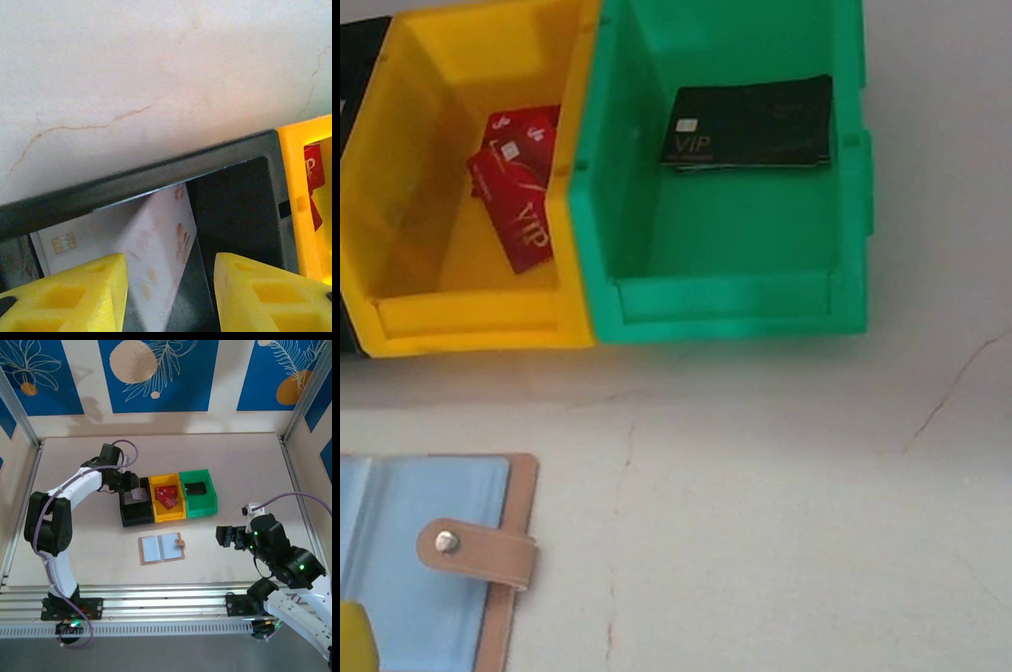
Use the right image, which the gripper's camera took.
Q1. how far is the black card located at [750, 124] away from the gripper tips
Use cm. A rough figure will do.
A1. About 33 cm from the black card located at [750, 124].

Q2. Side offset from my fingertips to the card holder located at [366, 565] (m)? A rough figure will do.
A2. I'd say 0.17 m left.

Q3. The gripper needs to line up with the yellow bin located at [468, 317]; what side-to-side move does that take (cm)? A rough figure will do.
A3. Around 12 cm left.

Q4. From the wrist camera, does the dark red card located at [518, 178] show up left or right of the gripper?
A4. Left, judging by the image.

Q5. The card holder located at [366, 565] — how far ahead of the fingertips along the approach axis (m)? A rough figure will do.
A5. 0.19 m in the pointing direction.

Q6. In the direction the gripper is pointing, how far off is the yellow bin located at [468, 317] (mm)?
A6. Approx. 236 mm.

